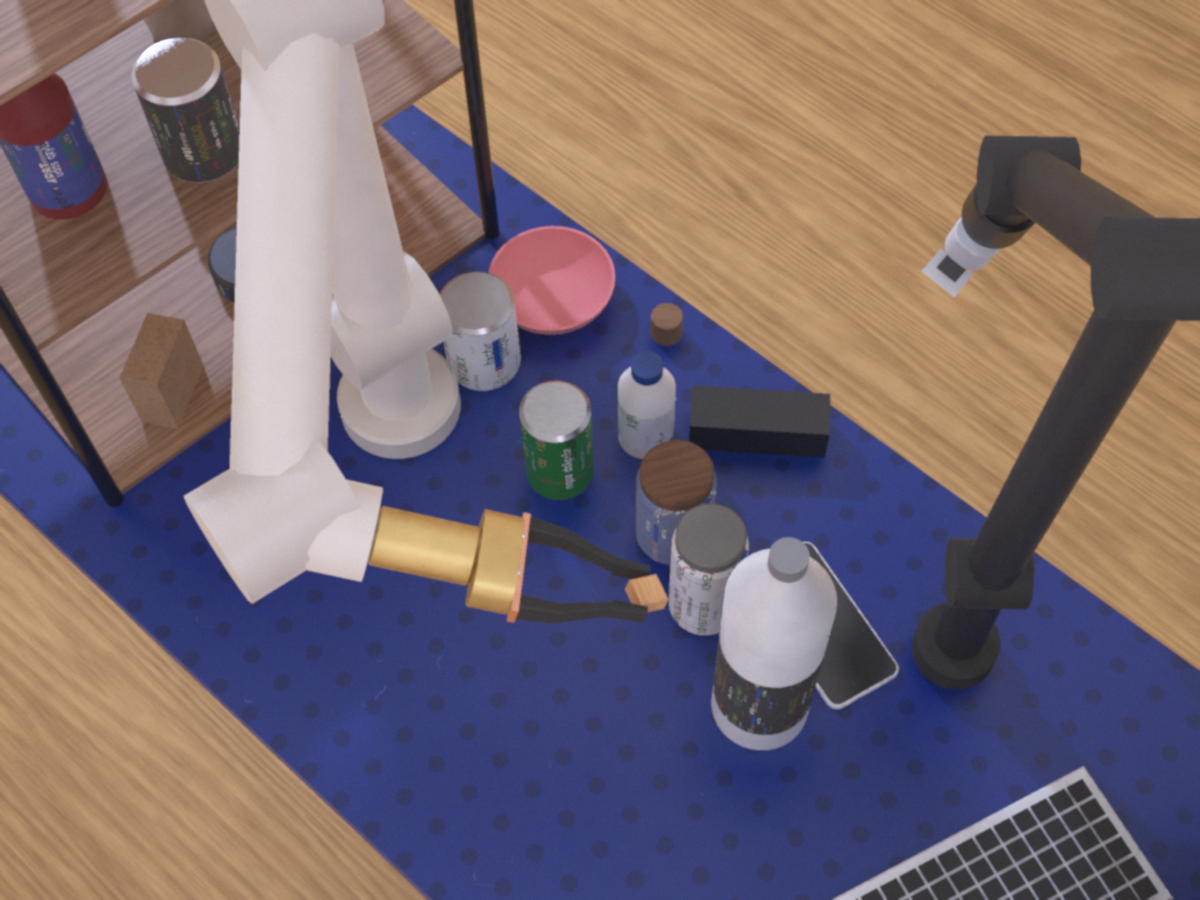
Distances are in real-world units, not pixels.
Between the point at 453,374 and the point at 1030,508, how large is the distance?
0.65m

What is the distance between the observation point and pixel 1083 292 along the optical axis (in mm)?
2828

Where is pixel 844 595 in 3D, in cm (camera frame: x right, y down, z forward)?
(22.8, 13.6, 152.5)

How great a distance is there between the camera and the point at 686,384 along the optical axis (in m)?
1.65

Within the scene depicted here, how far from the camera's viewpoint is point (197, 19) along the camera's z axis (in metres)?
1.50

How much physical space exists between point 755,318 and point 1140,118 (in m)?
0.85

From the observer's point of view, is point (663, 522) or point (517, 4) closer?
point (663, 522)

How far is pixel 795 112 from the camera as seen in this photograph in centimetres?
303.5

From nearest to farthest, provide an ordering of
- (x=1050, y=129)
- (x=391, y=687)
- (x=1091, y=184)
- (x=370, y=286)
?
(x=1091, y=184)
(x=370, y=286)
(x=391, y=687)
(x=1050, y=129)

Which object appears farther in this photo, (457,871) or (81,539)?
(81,539)

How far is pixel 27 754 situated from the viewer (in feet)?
8.04

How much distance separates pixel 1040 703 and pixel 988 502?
1.19 meters

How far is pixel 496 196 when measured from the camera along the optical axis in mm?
1769

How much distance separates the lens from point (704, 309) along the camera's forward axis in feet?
9.26

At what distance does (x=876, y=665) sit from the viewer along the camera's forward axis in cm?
149.0

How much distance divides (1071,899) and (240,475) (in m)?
0.78

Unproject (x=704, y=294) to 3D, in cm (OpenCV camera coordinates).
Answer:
(18.1, -27.0, 283.9)
